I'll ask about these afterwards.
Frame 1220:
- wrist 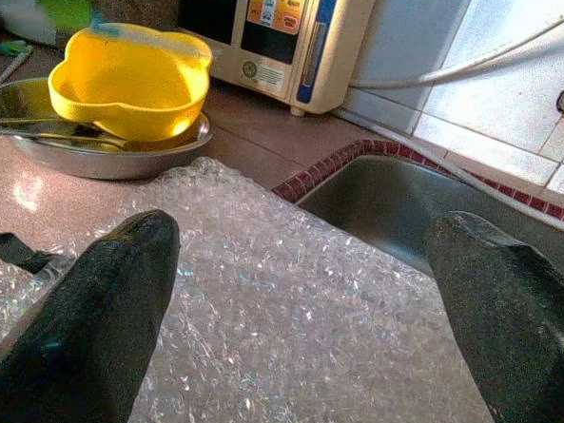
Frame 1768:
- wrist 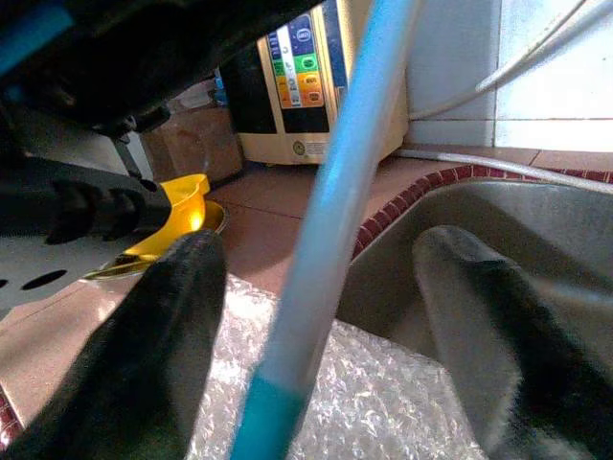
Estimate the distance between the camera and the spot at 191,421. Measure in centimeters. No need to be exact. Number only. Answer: 7
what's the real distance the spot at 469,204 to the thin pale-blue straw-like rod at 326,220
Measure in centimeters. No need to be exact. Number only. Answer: 45
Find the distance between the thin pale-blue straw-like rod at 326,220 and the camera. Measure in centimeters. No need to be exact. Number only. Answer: 5
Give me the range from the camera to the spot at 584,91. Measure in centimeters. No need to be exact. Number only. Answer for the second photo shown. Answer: 41
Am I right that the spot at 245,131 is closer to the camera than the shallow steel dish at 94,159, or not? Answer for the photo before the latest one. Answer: no
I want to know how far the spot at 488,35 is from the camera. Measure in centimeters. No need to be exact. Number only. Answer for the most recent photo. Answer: 45
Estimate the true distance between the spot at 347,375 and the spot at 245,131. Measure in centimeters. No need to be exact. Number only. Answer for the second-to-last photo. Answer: 31
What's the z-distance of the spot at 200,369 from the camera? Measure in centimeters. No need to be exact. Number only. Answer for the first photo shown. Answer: 13
